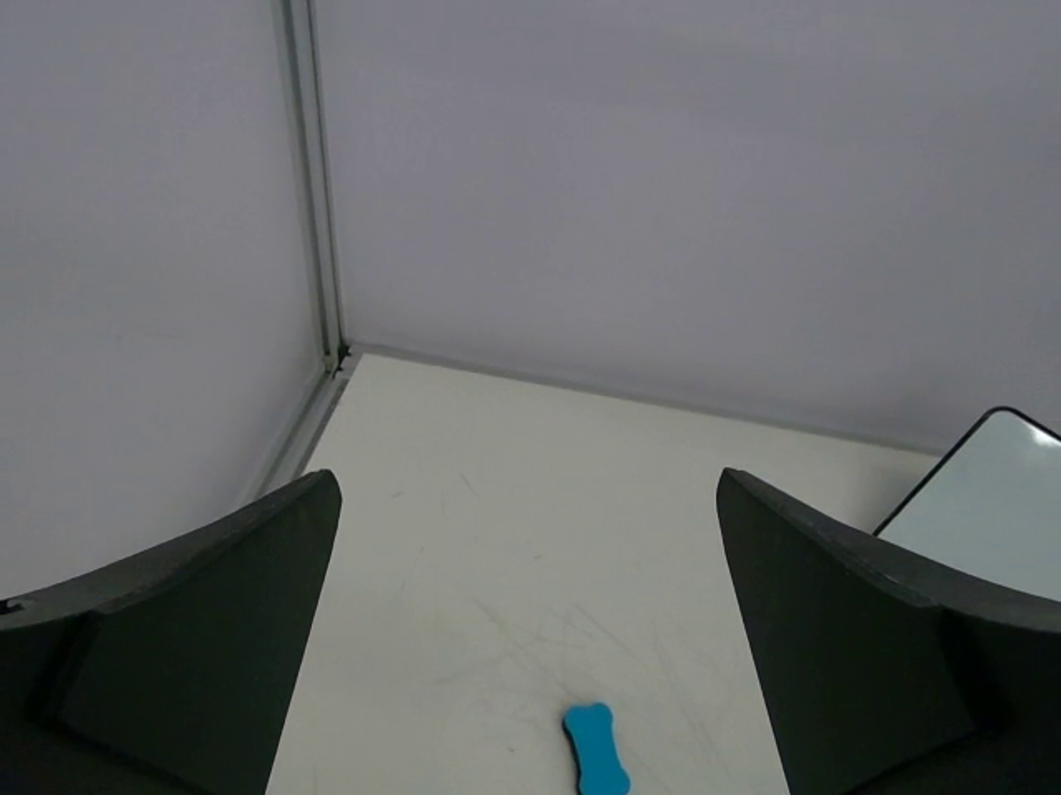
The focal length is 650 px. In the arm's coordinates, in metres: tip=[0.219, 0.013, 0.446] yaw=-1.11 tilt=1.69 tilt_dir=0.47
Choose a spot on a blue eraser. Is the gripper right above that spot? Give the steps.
Blue eraser: at (587, 724)
Where the gripper would land: below the image
Offset right in the image ≈ 0.086 m
Offset up in the image ≈ 0.100 m
Image right, in the arm's axes = (cos(yaw), sin(yaw)) = (cos(-1.11), sin(-1.11)) = (0.445, -0.896)
Image up, in the arm's axes = (-sin(yaw), cos(yaw)) = (0.896, 0.445)
Move = offset right · image right + offset up · image up = 0.086 · (0.445, -0.896) + 0.100 · (0.896, 0.445) = (0.128, -0.033) m
Target = tip + move = (0.219, 0.013) + (0.128, -0.033) = (0.347, -0.020) m
Length of the move = √(0.128² + (-0.033)²) = 0.132 m
Lined up (within 0.02 m)? 0.132 ≥ 0.02, so no
